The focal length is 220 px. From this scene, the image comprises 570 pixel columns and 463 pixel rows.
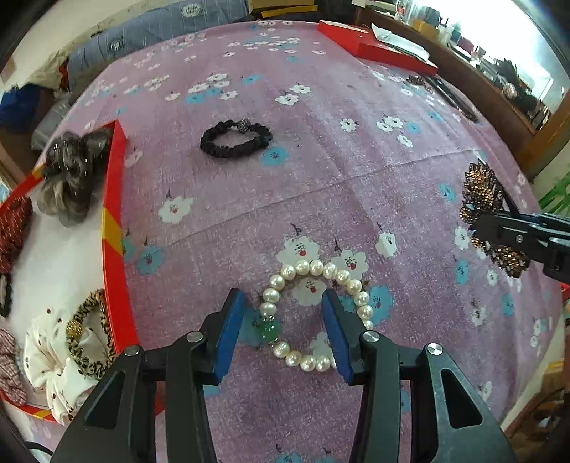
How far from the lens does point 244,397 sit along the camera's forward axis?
0.334 feet

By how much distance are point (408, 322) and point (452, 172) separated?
0.185m

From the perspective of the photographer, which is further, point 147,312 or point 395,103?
point 395,103

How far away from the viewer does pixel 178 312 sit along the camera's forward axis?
0.120 m

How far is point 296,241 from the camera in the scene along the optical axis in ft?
0.471

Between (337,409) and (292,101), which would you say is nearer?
(337,409)

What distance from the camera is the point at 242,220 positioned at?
14.7cm

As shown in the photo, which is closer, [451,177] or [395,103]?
[451,177]

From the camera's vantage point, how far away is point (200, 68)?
0.248 metres

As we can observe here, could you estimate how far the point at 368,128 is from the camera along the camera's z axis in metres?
0.199

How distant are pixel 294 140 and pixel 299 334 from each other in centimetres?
15.7

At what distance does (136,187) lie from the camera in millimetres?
154

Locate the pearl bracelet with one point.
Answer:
(313, 313)

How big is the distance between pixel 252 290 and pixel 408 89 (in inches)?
15.56

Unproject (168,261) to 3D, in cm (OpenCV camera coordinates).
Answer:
(-7.7, 1.6, 13.2)

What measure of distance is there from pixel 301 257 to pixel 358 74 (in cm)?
31.4

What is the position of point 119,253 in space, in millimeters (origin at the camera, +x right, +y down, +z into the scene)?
(-117, 11, 125)

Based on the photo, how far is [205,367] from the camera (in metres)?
0.065
